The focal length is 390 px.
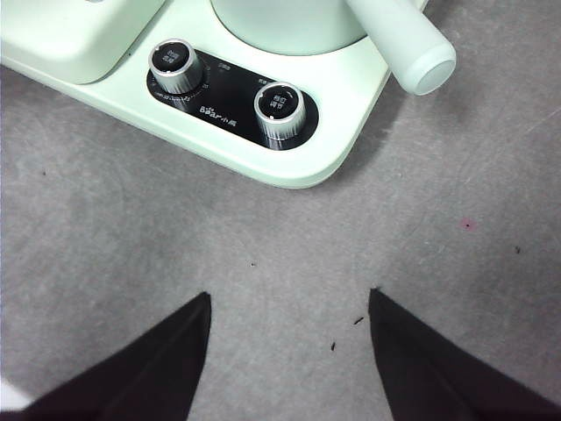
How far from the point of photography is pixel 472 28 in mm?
357

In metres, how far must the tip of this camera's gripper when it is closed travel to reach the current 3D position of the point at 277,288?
0.172

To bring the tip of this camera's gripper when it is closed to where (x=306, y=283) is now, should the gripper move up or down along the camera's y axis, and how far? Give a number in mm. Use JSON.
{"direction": "down", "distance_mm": 25}

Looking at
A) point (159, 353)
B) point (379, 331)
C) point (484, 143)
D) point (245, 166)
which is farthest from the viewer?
point (484, 143)

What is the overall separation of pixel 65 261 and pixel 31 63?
15.5cm

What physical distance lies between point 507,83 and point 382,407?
0.276m

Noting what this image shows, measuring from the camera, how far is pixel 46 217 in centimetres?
33.1

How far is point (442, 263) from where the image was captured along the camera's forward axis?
0.287 meters

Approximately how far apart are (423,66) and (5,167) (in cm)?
35.5

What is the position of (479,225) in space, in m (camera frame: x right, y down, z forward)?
(0.143, 0.012, 0.294)

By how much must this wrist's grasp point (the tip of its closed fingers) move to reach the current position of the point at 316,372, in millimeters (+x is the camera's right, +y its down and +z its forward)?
(18, 81, 146)

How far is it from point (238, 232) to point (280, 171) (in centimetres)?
7.2

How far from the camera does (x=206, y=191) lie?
32.6 cm

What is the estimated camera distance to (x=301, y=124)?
0.267 meters

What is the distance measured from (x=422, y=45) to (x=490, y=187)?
0.147 meters

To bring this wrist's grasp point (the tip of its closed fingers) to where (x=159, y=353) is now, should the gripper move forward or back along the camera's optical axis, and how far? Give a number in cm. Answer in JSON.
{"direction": "back", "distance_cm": 3.8}

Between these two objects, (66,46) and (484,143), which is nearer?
(66,46)

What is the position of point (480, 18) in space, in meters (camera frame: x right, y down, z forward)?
(0.175, -0.173, 0.360)

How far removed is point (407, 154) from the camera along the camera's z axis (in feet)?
1.051

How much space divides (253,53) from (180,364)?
257 millimetres

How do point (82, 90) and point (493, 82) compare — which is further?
point (493, 82)

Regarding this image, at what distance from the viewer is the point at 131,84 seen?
11.75 inches

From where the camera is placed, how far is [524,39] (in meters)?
0.347

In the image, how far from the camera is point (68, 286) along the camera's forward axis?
307 millimetres

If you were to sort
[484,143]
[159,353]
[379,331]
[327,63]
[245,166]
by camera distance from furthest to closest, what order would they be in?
[484,143]
[327,63]
[245,166]
[379,331]
[159,353]

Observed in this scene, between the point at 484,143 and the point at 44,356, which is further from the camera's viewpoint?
the point at 484,143

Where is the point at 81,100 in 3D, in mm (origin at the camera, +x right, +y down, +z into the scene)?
(-166, -88, 321)
